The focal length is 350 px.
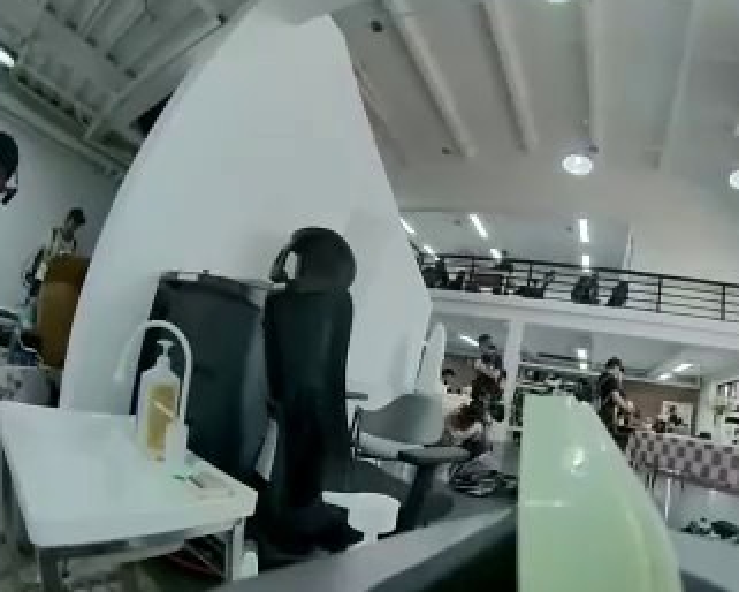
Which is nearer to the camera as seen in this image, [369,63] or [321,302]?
[321,302]

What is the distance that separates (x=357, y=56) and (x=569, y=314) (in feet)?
18.882

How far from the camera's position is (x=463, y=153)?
691.2 cm

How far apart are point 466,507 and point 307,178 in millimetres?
2537

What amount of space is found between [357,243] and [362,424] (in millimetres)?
1232

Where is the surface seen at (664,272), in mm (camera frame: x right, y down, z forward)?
(4953, -548, 4526)

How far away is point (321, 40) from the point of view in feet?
8.043

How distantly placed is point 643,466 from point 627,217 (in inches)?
206.97

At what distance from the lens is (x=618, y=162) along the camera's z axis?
5.340 m

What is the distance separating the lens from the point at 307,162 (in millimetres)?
2573

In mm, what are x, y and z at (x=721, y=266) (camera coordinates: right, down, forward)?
(5841, -730, 3881)

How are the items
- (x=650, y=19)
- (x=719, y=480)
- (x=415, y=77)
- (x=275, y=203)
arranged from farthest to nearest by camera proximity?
(x=415, y=77) → (x=650, y=19) → (x=275, y=203) → (x=719, y=480)

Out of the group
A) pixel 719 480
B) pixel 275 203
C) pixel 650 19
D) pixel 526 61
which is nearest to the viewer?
pixel 719 480

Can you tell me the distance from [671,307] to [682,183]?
2580 mm

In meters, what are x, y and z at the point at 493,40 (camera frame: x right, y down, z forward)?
(1.510, -3.969, 4.550)

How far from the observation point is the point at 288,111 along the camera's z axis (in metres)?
2.220

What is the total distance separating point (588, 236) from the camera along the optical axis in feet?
19.384

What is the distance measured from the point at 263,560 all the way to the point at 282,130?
7.139 feet

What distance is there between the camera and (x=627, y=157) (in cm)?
509.6

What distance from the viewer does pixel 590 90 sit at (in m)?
4.287

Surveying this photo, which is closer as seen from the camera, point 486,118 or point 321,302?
point 321,302

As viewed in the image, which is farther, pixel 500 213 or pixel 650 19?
pixel 500 213

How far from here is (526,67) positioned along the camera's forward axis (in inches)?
188.48
